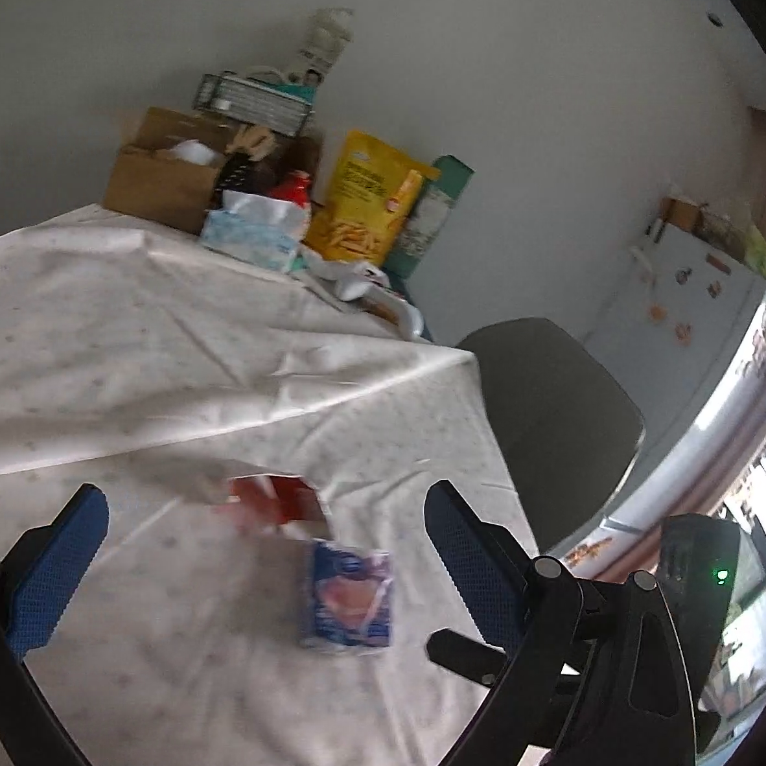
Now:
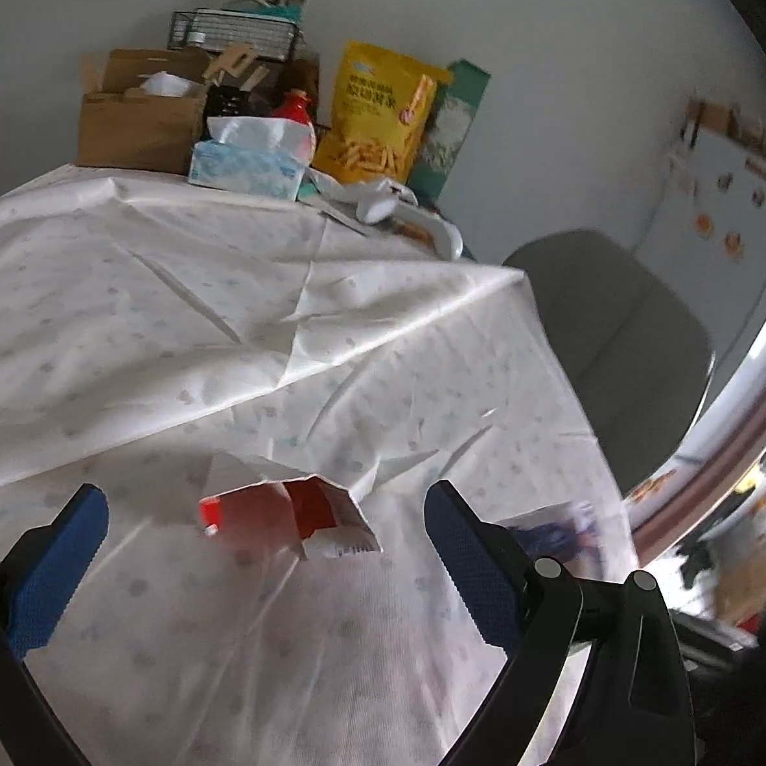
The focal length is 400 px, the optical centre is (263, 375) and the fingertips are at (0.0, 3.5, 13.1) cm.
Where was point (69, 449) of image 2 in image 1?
[122, 443]
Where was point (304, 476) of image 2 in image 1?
[291, 475]
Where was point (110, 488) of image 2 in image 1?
[150, 474]
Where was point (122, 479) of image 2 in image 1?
[158, 469]
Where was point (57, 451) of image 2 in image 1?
[113, 443]
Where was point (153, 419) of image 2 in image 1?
[181, 431]
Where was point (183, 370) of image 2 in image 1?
[200, 399]
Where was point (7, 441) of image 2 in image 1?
[71, 430]
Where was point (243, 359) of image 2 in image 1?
[244, 398]
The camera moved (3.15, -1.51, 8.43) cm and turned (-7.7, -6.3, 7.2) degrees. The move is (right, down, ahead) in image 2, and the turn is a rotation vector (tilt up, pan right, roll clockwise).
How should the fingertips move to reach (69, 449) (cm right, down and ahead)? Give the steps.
Same point in image 1: (122, 443)
Lens distortion: too large to triangulate
Depth: about 16.8 cm
Right of the camera: about -9.0 cm
Down from the camera: about 3.5 cm
From the fingertips = (right, down, depth) - fingertips = (-9.0, 3.5, 16.8) - (0.0, 3.5, 13.1) = (-9.0, 0.0, 3.7) cm
Between the fingers? no
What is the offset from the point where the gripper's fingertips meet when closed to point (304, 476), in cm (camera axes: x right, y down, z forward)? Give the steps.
Same point in image 1: (291, 475)
Lens distortion: small
Without the rotation = (291, 475) rotated by (7.7, 6.3, -7.2) degrees = (343, 414)
Parallax in y = 414 - 476 = -62 px
Pixels from centre = 414 - 375 = 39 px
Depth = (focal length * move down - pixels from centre * move ahead) / parallax = (400 * (-1.51) - 39 * 8.43) / (-62) = (-604 - 328.77) / (-62) = -932.77 / (-62) = 15.0 cm
Right of the camera = (x - centre x) * depth / focal length = (304 - 263) * 15.0 / 400 = 1.5 cm
Down from the camera = (y - centre y) * depth / focal length = (476 - 375) * 15.0 / 400 = 3.8 cm
From the fingertips = (right, down, depth) - fingertips = (1.5, 3.8, 15.0) - (0.0, 3.5, 13.1) = (1.5, 0.3, 1.9) cm
Between the fingers? no
